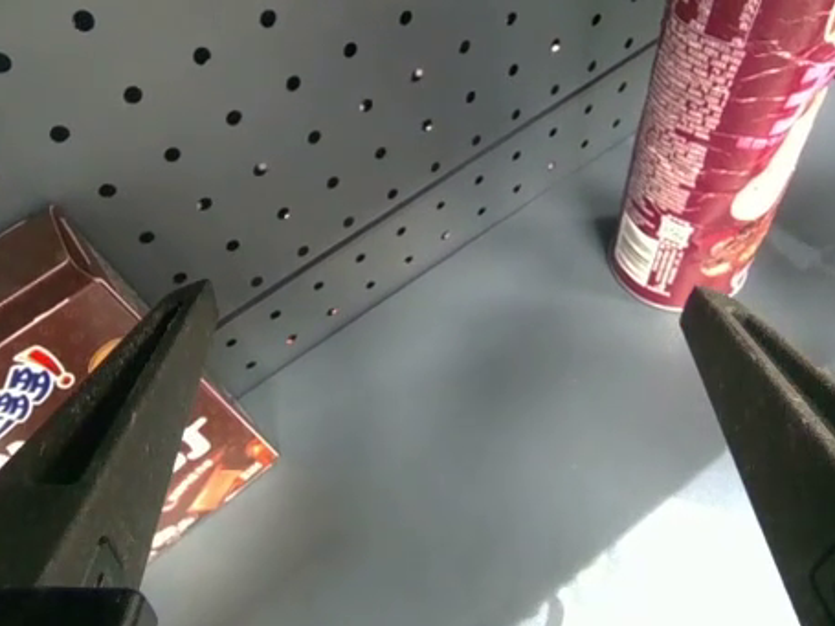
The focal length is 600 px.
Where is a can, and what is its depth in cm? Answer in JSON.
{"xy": [751, 55], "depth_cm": 18.2}
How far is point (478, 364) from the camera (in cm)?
29.8
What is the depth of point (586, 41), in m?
0.287
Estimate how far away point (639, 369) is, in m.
0.281
